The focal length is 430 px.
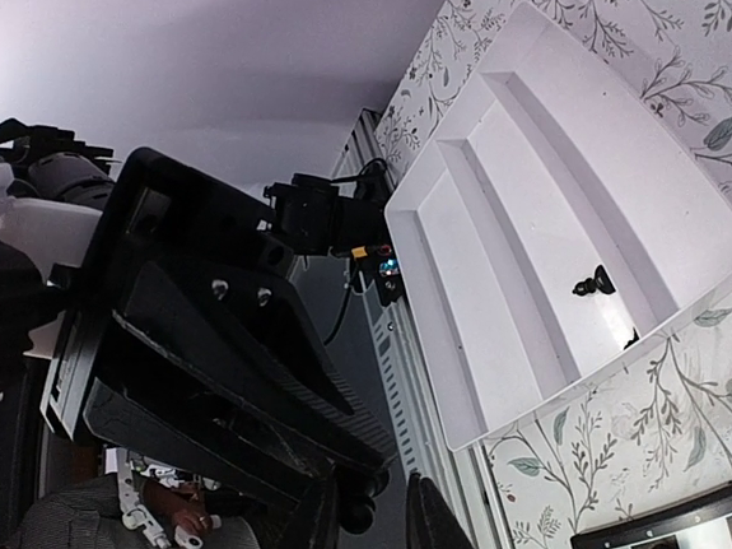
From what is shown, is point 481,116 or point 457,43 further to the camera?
point 457,43

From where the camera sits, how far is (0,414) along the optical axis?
2458mm

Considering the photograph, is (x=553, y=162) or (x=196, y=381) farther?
(x=553, y=162)

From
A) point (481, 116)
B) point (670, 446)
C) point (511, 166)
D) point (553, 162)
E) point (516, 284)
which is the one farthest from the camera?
point (481, 116)

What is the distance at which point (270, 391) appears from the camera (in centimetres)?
9.8

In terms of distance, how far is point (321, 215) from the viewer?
1.526 ft

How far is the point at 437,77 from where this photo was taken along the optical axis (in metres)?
0.462

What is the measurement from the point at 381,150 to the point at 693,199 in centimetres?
42.8

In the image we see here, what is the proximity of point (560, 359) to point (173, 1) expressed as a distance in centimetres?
56.4

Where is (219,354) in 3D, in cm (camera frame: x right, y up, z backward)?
(-3.5, -1.9, -9.8)

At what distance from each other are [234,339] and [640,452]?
242mm

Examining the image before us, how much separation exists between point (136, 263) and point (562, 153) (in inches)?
11.55

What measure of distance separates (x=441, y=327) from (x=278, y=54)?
0.413m

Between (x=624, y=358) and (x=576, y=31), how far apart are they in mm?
250

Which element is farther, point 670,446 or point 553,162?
point 553,162

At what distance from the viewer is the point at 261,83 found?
55.8 cm

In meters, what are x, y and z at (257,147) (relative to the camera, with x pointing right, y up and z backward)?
(-0.171, 0.201, -0.653)

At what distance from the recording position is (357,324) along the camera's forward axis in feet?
1.907

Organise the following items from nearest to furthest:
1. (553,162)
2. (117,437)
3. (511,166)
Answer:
(117,437) < (553,162) < (511,166)

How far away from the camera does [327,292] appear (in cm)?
68.6

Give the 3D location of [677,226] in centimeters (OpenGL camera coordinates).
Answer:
(18.0, 2.8, -20.6)

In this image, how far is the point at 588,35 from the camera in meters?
0.268

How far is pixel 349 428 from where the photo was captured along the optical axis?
0.100 meters
